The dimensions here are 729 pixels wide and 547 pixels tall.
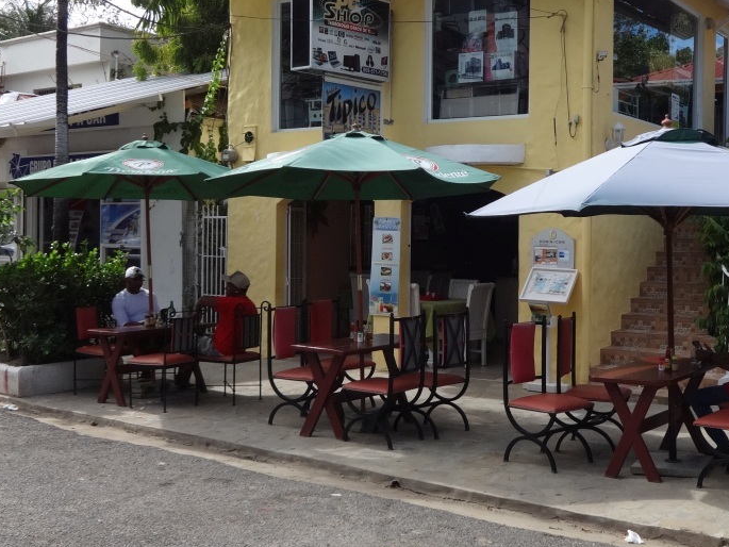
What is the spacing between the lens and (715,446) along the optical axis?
23.5 feet

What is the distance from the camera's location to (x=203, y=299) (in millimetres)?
9792

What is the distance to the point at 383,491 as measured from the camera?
21.5ft

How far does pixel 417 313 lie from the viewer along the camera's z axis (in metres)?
11.7

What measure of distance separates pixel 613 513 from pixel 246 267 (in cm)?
773

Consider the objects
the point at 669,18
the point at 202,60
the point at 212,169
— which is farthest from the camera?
the point at 202,60

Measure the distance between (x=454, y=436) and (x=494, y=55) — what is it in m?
4.88

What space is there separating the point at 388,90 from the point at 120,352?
4437 mm

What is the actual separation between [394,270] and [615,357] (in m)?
2.82

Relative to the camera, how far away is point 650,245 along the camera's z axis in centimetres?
1165

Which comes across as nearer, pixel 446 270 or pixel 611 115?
pixel 611 115

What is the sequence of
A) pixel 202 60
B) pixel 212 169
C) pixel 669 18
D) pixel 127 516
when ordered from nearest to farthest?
pixel 127 516 < pixel 212 169 < pixel 669 18 < pixel 202 60

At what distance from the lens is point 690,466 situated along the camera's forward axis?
21.9ft

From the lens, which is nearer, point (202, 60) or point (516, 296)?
point (516, 296)

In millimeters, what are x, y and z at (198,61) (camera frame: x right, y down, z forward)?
(-3606, -4654, 20798)

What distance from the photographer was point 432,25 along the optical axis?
36.5 ft

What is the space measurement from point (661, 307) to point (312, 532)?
6.53 m

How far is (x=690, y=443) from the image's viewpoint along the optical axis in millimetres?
7462

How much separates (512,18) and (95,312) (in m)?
5.61

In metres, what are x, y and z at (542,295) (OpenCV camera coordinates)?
(1.88, 0.23, 9.76)

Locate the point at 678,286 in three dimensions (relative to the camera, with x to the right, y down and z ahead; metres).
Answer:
(3.76, 0.16, 10.90)

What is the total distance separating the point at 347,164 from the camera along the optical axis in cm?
756

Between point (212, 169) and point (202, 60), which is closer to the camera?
point (212, 169)
